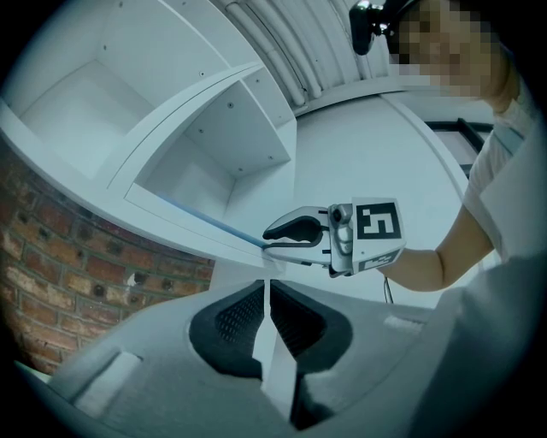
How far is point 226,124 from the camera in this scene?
0.294 meters

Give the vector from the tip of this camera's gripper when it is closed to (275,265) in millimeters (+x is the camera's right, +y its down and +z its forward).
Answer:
(-1, 39, 126)

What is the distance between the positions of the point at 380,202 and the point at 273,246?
6.55 inches

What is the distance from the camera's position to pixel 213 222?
139 mm

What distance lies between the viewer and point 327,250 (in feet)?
0.563

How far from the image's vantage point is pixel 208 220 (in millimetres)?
135

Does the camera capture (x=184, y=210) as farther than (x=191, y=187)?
No

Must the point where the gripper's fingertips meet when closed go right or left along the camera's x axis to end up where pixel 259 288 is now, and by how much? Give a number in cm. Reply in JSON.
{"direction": "left", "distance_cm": 1.8}

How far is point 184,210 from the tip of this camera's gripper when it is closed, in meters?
0.111

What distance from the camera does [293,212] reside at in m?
0.218

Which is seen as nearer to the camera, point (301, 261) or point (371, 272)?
point (301, 261)

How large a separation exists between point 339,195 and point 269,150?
0.444 meters

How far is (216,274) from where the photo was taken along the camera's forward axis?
366 mm

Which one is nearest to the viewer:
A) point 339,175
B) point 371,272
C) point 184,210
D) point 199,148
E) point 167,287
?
point 184,210

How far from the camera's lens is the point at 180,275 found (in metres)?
0.335

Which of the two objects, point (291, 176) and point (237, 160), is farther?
point (237, 160)

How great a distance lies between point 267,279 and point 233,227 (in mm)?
190

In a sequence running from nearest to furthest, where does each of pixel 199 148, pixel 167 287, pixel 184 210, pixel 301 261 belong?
pixel 184 210 < pixel 301 261 < pixel 167 287 < pixel 199 148

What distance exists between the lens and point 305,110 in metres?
1.054

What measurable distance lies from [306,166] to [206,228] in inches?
32.97

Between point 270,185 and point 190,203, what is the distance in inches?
9.64

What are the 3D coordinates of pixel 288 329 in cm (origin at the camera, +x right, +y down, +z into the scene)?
(1.2, 8.4, 7.7)

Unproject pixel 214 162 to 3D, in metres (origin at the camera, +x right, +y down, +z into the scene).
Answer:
(-0.203, -0.193, 0.419)

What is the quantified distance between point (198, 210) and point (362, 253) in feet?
1.331

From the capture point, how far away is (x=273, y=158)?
38.7cm

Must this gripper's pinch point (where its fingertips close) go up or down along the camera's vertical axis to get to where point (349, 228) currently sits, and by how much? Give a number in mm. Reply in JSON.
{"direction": "up", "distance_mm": 37}

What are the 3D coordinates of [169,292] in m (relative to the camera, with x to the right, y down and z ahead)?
(-0.307, 0.226, 0.295)
